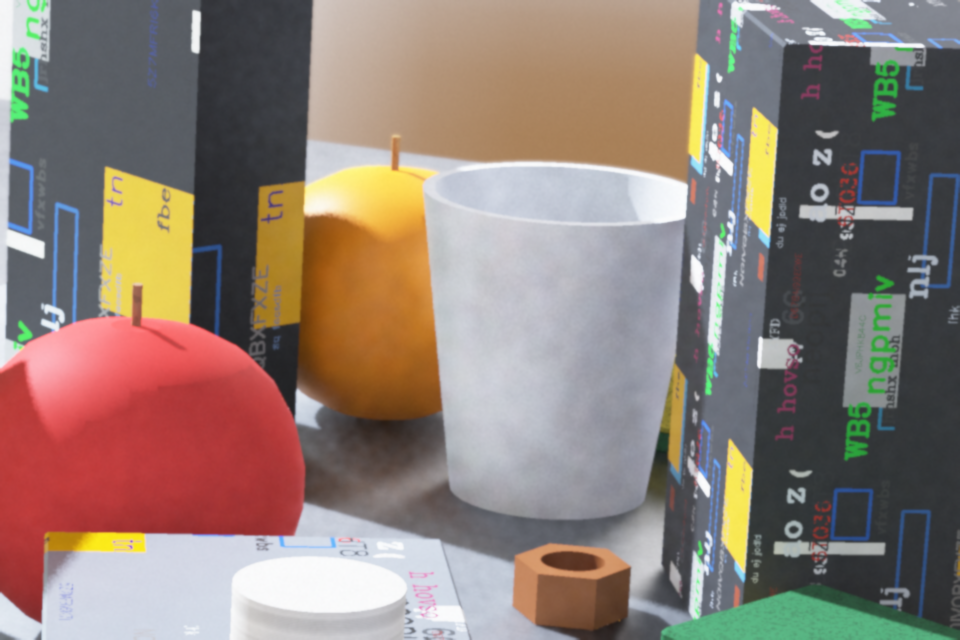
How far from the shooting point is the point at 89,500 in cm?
87.3

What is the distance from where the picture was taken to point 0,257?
5120 millimetres

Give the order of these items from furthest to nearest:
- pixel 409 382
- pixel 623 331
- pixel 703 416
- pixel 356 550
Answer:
pixel 409 382
pixel 623 331
pixel 703 416
pixel 356 550

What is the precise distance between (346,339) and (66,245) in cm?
8.6

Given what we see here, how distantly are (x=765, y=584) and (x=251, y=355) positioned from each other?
0.222 metres

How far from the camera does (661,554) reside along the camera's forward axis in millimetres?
1007

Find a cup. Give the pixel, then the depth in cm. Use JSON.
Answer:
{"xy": [553, 331], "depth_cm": 101.2}

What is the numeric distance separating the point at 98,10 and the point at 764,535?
28.1cm

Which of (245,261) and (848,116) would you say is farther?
(245,261)

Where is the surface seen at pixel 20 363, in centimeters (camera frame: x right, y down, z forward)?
(-10.9, 1.0, 89.8)

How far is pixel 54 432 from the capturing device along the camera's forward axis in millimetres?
878

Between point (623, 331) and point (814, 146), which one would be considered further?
point (623, 331)

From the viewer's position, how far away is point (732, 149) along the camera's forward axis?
91.8 centimetres

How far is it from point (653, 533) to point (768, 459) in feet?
0.455

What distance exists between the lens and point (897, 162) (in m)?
0.876

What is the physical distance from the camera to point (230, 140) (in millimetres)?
1046

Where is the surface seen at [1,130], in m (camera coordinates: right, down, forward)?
(-0.753, -0.298, 5.941)

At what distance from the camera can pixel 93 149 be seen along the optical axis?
107.6 centimetres
